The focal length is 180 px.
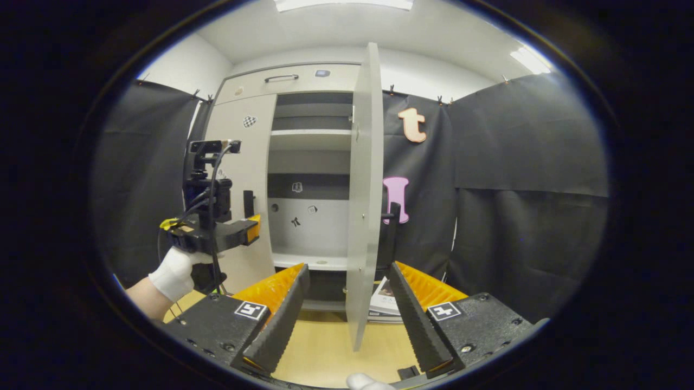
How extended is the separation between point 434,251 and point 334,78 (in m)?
1.228

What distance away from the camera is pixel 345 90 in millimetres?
422

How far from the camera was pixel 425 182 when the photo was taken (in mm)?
1015

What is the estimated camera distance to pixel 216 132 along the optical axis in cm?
39.9

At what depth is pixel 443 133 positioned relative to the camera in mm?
1005

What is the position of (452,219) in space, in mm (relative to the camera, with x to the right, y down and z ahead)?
(714, 155, 1039)

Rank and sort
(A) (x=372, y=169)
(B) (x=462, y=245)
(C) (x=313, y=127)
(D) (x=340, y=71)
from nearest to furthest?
(A) (x=372, y=169), (D) (x=340, y=71), (C) (x=313, y=127), (B) (x=462, y=245)

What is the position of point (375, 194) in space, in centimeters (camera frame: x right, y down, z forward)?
(3.3, -0.6, 21.2)

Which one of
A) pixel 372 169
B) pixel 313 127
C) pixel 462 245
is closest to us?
pixel 372 169

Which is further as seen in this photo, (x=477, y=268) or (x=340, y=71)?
(x=477, y=268)

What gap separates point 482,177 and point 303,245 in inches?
42.26

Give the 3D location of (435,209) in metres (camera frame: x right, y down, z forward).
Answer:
(0.565, 0.074, 1.029)

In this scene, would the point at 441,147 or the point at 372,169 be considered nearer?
the point at 372,169

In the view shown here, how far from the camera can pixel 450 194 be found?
1.026 metres

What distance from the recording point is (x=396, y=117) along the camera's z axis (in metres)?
0.983

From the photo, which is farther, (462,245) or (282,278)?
(462,245)

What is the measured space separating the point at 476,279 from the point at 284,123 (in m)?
1.484

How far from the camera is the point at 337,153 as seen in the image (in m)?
0.708

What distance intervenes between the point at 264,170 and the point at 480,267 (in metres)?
1.263

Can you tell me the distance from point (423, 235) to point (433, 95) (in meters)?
1.202

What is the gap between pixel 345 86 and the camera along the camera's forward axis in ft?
1.382

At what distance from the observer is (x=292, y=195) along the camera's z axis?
73.5 cm

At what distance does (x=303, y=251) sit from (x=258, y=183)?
0.454m
